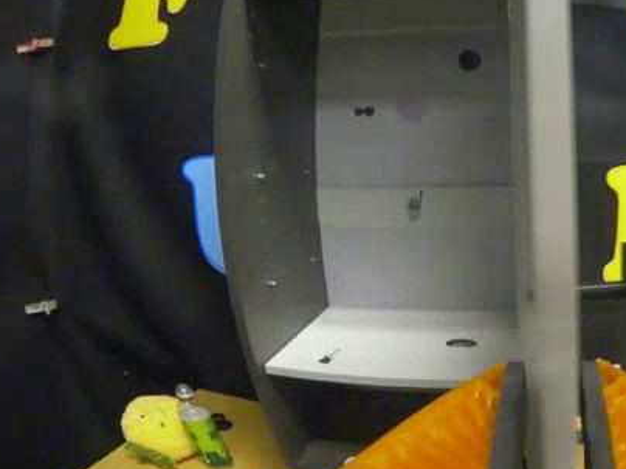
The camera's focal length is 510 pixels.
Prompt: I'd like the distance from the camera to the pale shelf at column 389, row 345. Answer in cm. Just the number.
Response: 68.0

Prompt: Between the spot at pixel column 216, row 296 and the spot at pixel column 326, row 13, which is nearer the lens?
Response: spot at pixel column 326, row 13

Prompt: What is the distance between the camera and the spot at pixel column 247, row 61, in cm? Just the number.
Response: 59.8

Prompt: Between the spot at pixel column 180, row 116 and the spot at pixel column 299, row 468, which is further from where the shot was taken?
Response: spot at pixel column 180, row 116

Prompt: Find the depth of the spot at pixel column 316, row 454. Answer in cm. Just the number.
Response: 71.4

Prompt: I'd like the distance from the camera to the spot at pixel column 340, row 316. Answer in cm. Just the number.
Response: 81.7

